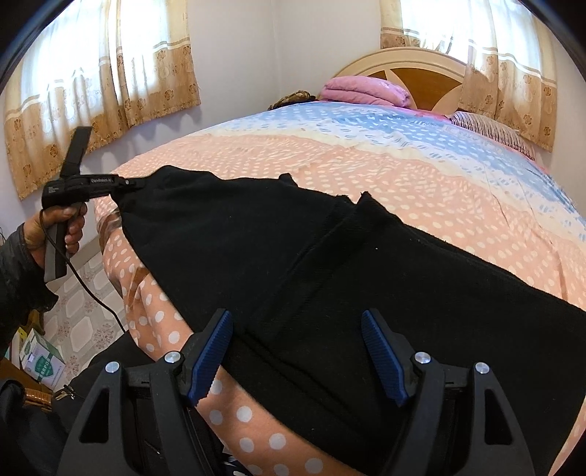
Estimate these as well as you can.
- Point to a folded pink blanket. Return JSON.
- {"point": [366, 90]}
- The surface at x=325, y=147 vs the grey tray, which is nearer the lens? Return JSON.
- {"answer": null}
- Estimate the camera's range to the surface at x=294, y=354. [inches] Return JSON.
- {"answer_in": 4.2}
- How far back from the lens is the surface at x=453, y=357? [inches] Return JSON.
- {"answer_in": 3.4}
